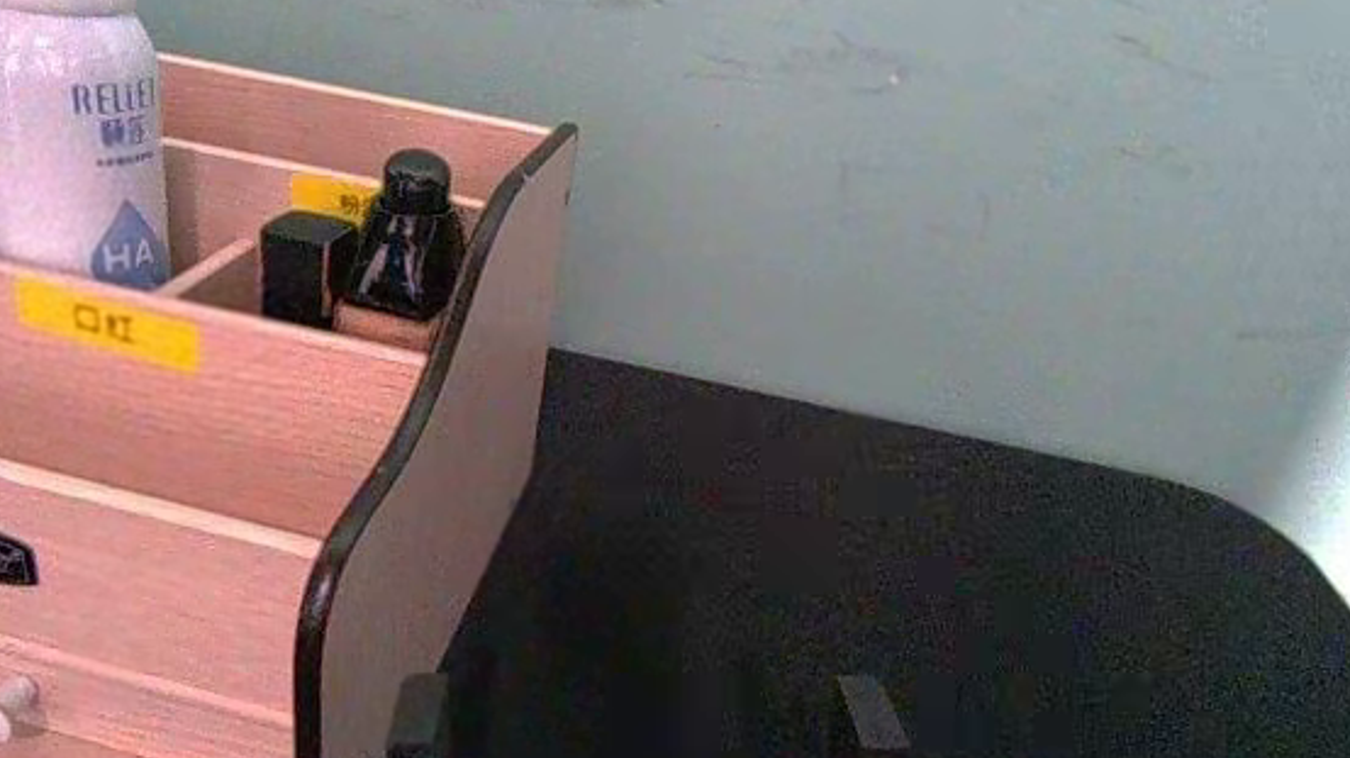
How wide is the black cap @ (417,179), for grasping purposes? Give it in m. 0.016
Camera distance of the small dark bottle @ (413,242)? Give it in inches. 9.4
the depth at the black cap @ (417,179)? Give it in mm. 237
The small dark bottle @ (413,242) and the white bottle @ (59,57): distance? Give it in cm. 9.3
